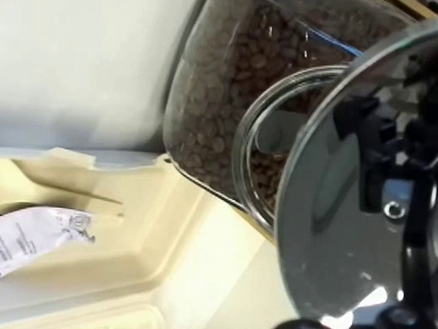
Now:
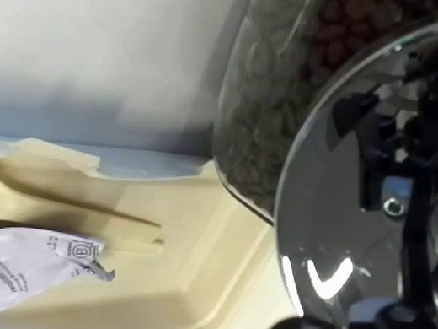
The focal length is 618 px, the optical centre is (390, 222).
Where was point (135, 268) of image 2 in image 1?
[105, 235]
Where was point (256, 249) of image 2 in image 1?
[191, 217]
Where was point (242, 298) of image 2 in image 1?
[182, 254]
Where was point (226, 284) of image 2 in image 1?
[169, 245]
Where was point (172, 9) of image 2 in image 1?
[131, 57]
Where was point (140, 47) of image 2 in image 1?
[111, 83]
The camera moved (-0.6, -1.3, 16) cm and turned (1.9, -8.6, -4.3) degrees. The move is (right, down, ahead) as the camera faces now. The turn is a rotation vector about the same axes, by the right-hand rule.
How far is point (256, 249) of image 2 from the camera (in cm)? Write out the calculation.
Same point in image 1: (191, 217)
Lens distortion: small
Corrected for the turn = (191, 217) rotated by (-1.9, 8.6, 4.3) degrees = (289, 226)
Shift in x = 289 - 256 = 33 px
Pixels from centre = 289 - 390 = -101 px
Depth = (focal length * move right - pixels from centre * move ahead) / shift = (618 * (-0.6) - (-101) * 16) / 33 = (-370.8 - (-1616)) / 33 = 1245.2 / 33 = 37.7 cm
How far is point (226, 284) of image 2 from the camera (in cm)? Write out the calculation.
Same point in image 1: (169, 245)
Lens distortion: small
Corrected for the turn = (169, 245) rotated by (-1.9, 8.6, 4.3) degrees = (267, 252)
Shift in x = 267 - 226 = 41 px
Pixels from centre = 267 - 390 = -123 px
Depth = (focal length * move right - pixels from centre * move ahead) / shift = (618 * (-0.6) - (-123) * 16) / 41 = (-370.8 - (-1968)) / 41 = 1597.2 / 41 = 39.0 cm
